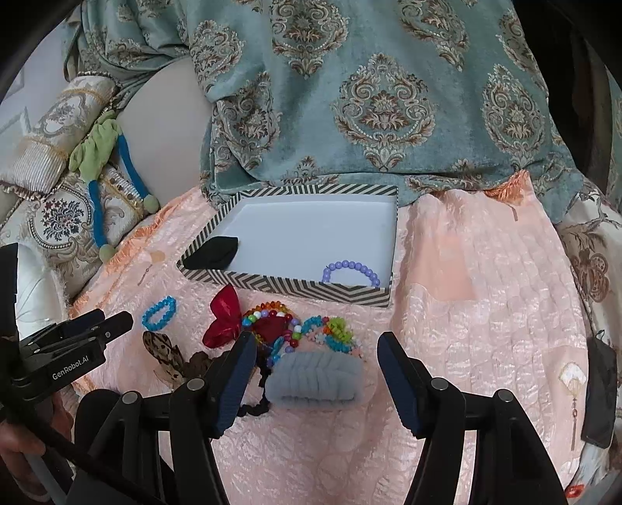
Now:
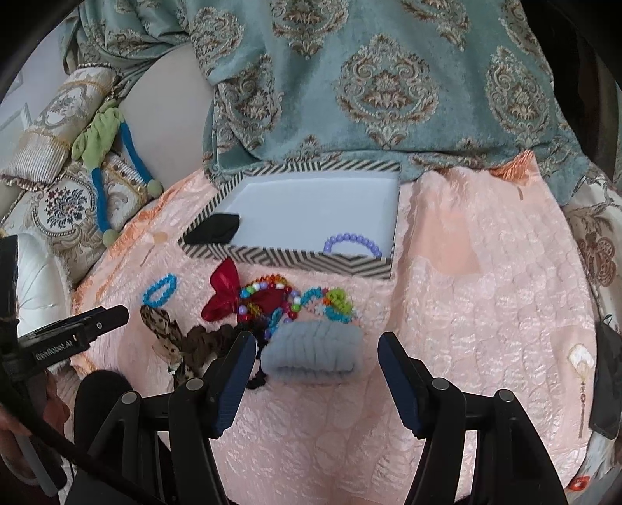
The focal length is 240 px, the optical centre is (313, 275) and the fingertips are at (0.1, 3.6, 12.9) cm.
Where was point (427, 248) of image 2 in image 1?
[424, 275]
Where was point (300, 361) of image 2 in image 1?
[303, 390]
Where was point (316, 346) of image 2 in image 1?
[318, 375]
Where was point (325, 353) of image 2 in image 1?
[327, 382]
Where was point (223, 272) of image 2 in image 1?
[223, 298]
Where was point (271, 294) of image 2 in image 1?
[272, 322]
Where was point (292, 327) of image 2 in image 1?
[294, 357]
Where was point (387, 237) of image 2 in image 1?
[385, 265]
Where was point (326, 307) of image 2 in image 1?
[327, 336]
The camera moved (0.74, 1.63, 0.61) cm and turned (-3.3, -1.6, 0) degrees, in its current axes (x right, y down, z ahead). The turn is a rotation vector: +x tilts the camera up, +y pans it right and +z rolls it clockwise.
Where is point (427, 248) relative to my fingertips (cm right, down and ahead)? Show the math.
Match in image 1: (424, 275)
Lens distortion: too large to triangulate
Depth by eye ~ 24.4 cm
Right of the camera ~ 12.7 cm
Down from the camera ~ -3.1 cm
Offset = (right, down, depth) - fingertips = (12.7, -3.1, 24.4) - (0.1, 3.6, 12.9) = (12.6, -6.7, 11.5) cm
Between the fingers? no
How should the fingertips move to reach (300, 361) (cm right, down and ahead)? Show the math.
Match in image 1: (303, 390)
Lens distortion: too large to triangulate
Depth by eye ~ 17.4 cm
Right of the camera ~ -1.0 cm
Down from the camera ~ 6.5 cm
Offset = (right, down, depth) - fingertips = (-1.0, 6.5, 17.4) - (0.1, 3.6, 12.9) = (-1.1, 2.9, 4.5) cm
Between the fingers? no
